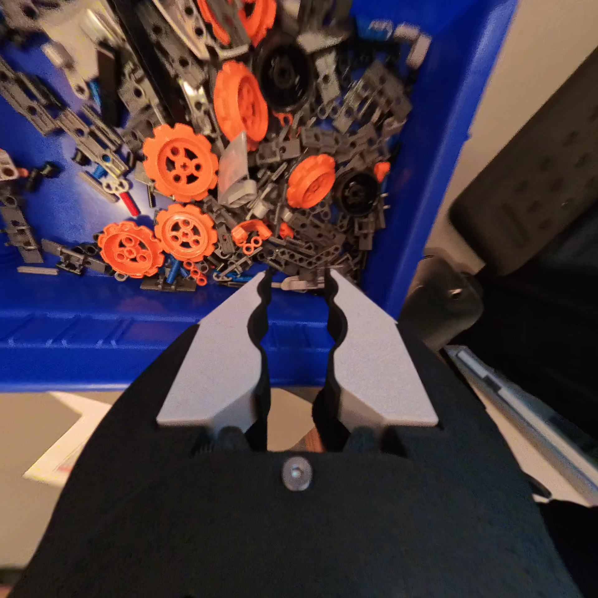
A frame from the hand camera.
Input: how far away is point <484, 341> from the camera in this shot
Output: 10.4 inches
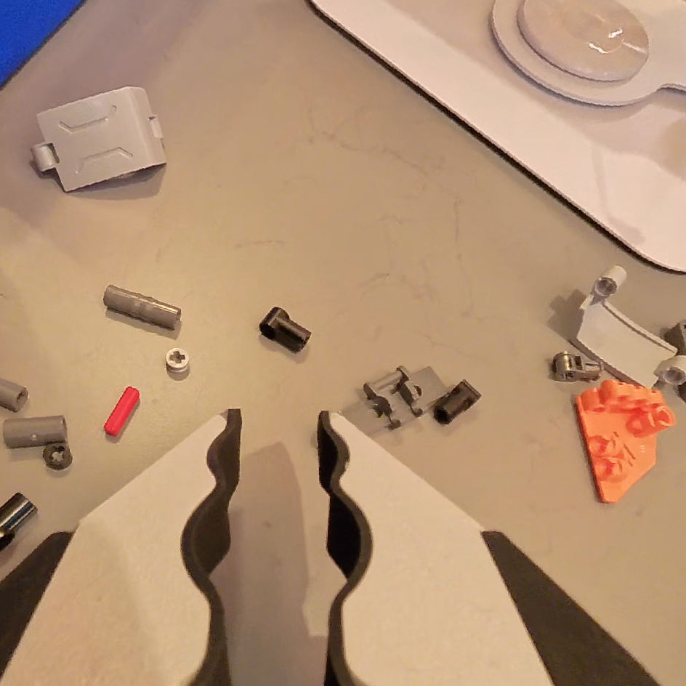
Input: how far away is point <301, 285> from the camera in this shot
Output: 8.5 inches
